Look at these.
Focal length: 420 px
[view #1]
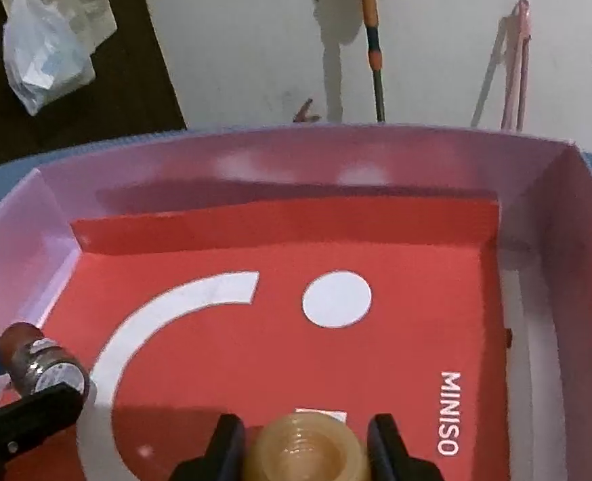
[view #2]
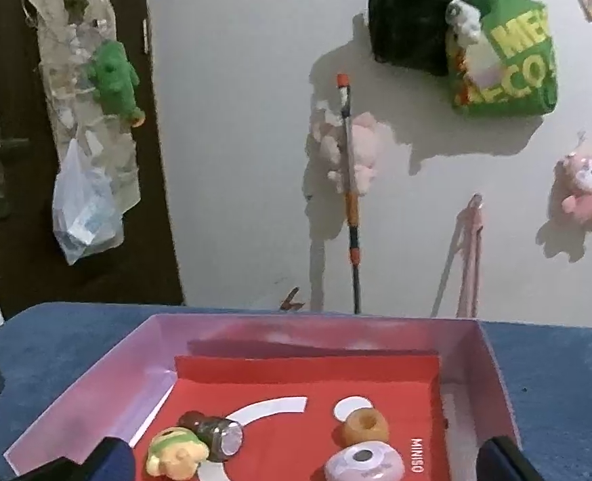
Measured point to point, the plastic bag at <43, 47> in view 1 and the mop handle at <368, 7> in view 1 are 71.7 cm apart.
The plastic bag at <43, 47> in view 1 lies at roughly 69.6 cm from the camera.
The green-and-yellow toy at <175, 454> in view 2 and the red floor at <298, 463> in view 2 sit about 9.2 cm from each other.
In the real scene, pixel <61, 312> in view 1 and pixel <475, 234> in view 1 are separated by 24.1 cm, point to point.
